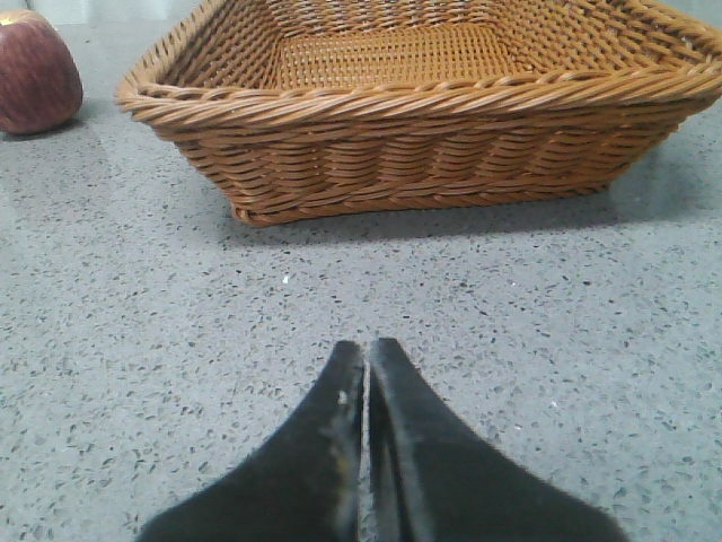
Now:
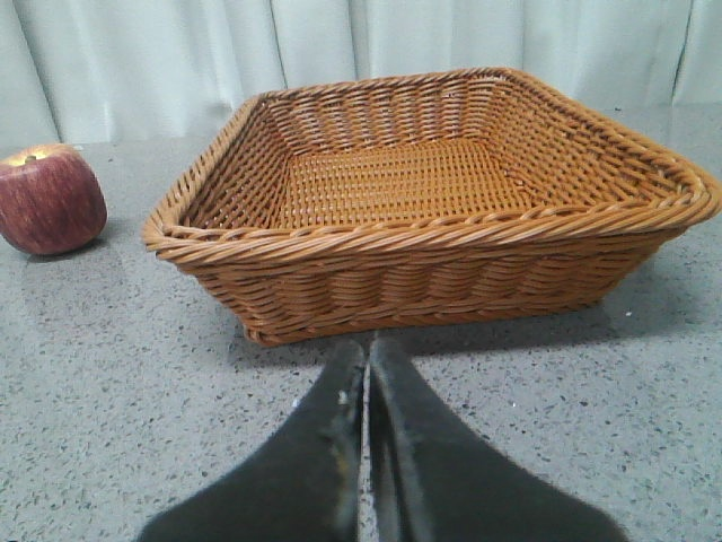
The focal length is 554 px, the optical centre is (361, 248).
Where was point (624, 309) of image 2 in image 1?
[633, 195]
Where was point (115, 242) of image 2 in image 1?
[93, 122]
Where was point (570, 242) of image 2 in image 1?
[587, 111]
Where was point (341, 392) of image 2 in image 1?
on the gripper
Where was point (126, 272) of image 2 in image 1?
[106, 152]
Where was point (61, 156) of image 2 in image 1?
[28, 23]
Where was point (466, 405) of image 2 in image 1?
[464, 284]
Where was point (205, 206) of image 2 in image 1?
[186, 75]
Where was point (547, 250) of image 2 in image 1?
[562, 121]
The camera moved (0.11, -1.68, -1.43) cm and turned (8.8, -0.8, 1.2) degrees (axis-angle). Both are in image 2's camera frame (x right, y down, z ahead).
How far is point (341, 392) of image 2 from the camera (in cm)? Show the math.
Same point in image 1: it moves with the camera, so can't triangulate
Estimated depth: about 8.7 cm
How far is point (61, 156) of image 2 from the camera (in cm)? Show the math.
Same point in image 1: (28, 23)
Lens distortion: small
Corrected for the turn = (28, 23) rotated by (-8.8, 0.8, -1.2) degrees = (50, 125)
Parallax in y = 125 - 156 = -31 px
Pixels from centre = 125 - 248 = -123 px
Depth = (focal length * move down - pixels from centre * move ahead) / parallax = (554 * (-1.68) - (-123) * (-1.43)) / (-31) = (-930.72 - 175.89) / (-31) = -1106.61 / (-31) = 35.7 cm
